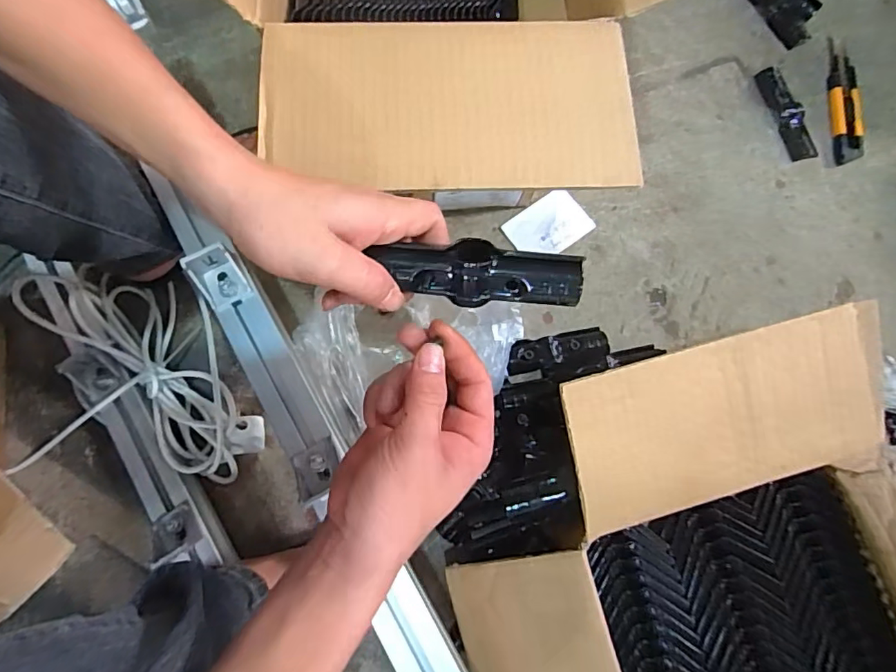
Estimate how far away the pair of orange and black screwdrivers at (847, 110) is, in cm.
66.7
